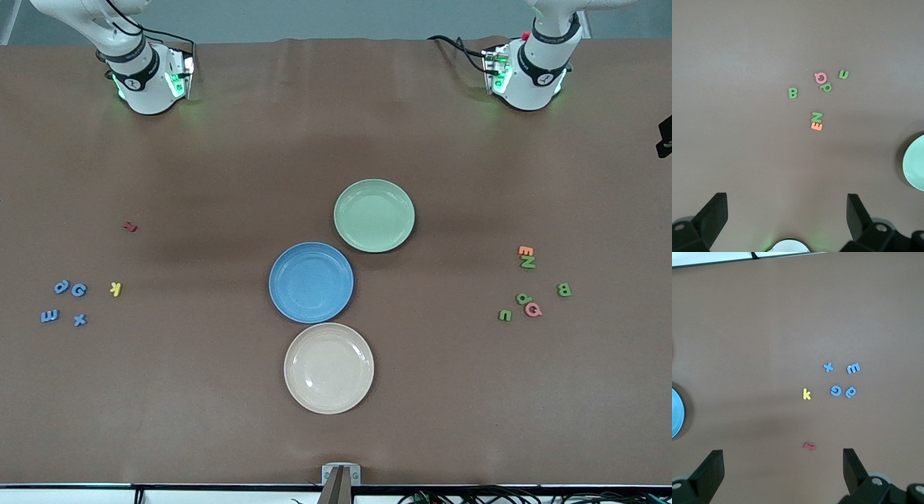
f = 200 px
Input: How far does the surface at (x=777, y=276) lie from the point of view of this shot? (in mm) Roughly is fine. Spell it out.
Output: six hundred twelve millimetres
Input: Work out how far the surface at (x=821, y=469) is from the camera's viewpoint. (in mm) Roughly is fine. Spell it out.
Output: six hundred thirty-six millimetres
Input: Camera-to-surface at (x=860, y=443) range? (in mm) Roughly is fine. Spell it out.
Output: six hundred thirty millimetres
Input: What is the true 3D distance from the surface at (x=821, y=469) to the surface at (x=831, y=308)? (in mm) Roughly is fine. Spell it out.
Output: four hundred ninety-eight millimetres
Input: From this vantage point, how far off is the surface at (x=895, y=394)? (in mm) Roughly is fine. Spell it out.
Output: six hundred twenty millimetres
